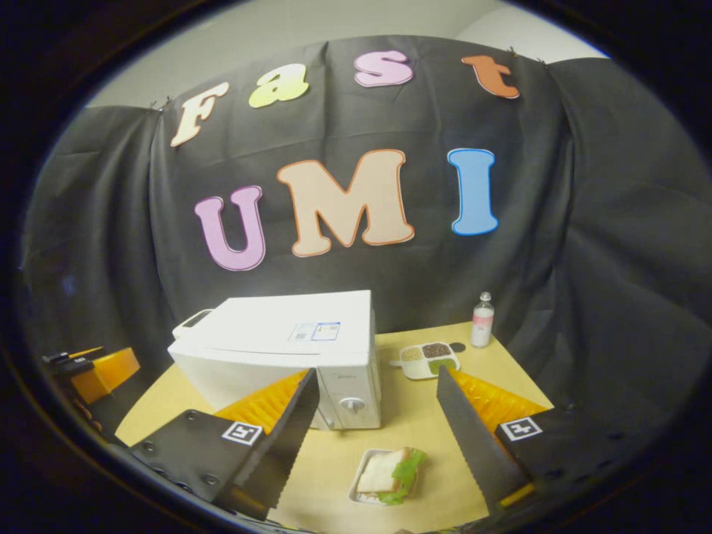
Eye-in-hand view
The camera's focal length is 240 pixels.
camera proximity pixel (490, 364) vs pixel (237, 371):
pixel (237, 371)
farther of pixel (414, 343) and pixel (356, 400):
pixel (414, 343)
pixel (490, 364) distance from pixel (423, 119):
80 centimeters
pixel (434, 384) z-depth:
49 centimeters
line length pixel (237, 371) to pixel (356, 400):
21 centimeters
